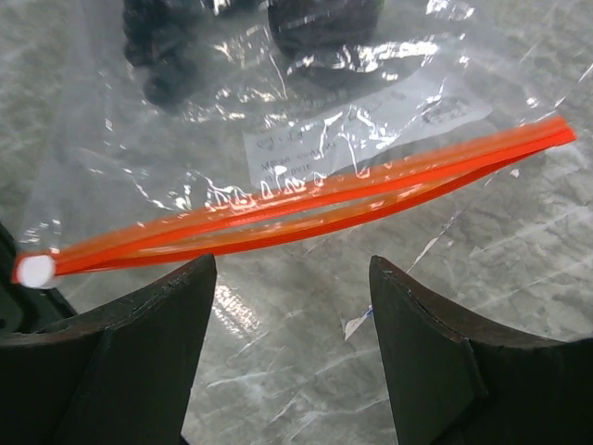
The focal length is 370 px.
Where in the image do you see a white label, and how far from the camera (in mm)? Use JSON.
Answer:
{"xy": [352, 134], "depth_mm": 238}

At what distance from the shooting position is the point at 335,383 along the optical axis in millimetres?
212

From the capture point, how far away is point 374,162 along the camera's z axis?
0.763 feet

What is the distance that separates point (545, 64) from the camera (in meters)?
0.24

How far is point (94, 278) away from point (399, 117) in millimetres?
224

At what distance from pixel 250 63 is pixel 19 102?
6.76 inches

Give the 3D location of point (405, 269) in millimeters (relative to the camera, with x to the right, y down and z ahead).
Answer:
(61, 29, 220)

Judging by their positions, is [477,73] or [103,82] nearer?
[477,73]

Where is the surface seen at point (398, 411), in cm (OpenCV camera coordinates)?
(2.7, 5.4, 10.2)

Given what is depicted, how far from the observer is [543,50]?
0.781ft

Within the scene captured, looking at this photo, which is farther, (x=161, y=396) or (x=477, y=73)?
(x=477, y=73)

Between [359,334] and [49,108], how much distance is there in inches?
10.46

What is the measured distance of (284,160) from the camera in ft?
0.78

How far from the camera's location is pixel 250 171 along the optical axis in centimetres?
23.9

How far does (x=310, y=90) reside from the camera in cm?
24.6

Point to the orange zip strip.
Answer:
(306,205)

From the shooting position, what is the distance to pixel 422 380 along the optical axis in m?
0.08

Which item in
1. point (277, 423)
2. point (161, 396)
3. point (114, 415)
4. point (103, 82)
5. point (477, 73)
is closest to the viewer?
point (114, 415)

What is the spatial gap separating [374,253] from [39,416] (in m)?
0.19
